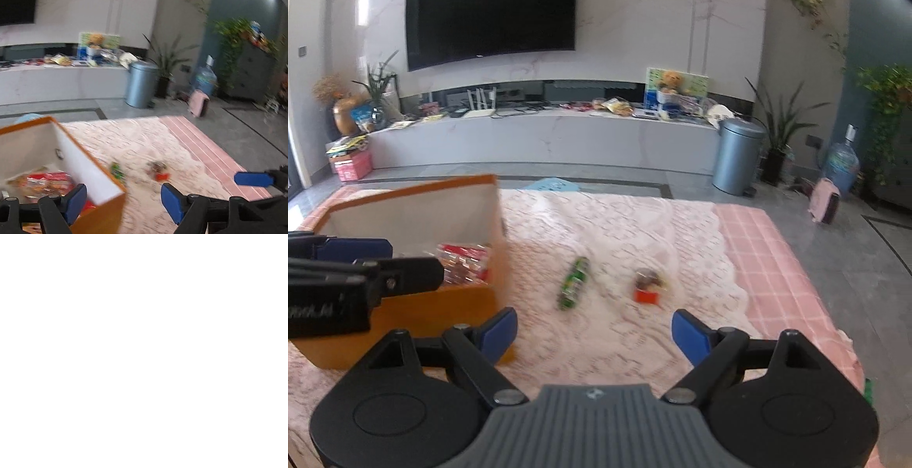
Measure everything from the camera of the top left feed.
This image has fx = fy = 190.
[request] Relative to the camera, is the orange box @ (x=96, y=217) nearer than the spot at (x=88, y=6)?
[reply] yes
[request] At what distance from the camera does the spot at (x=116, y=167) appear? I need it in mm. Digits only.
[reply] 382
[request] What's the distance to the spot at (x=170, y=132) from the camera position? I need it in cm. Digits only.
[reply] 60.2
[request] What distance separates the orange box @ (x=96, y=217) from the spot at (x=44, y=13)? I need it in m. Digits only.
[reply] 1.777
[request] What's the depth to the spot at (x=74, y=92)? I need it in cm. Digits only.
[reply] 163.1
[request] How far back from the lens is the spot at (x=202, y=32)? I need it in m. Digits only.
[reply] 2.251
